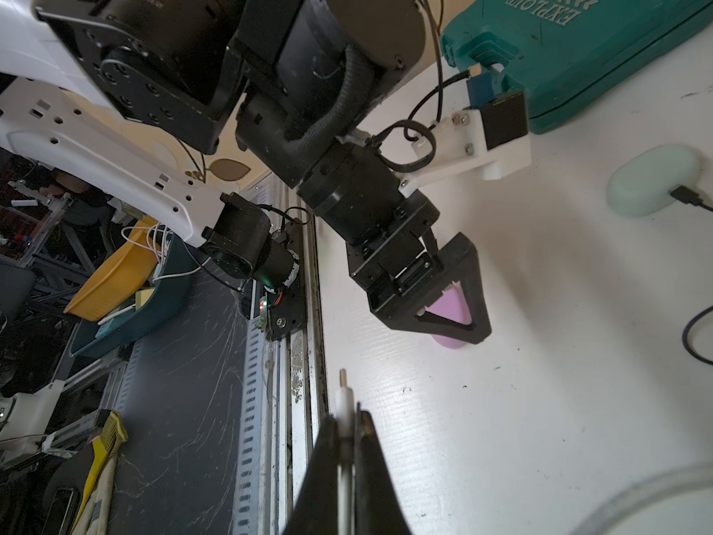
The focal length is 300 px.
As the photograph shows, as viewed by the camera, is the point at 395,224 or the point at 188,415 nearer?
the point at 395,224

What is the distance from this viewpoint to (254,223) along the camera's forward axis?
384 millimetres

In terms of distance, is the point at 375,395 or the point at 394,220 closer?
the point at 394,220

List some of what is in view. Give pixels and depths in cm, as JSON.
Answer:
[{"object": "mint case", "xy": [651, 181], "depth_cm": 25.4}, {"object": "slim white plug", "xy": [343, 398], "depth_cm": 9.4}]

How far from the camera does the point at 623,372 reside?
22.6 centimetres

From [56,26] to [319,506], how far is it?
0.235m

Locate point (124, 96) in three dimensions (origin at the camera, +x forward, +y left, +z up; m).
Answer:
(0.157, 0.129, 0.088)

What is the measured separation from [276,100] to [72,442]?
825 mm

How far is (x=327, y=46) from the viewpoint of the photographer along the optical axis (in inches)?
5.08

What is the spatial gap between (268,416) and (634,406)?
0.348 m

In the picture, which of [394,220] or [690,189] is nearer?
[394,220]

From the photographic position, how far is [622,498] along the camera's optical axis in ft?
0.663

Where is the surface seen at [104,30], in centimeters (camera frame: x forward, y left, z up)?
(13.7, 12.3, 10.8)

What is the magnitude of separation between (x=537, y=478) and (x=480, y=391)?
0.063 m

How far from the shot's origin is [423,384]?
29.4 centimetres

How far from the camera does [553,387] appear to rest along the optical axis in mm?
243

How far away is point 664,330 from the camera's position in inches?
8.85

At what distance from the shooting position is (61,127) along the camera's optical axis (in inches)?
10.05
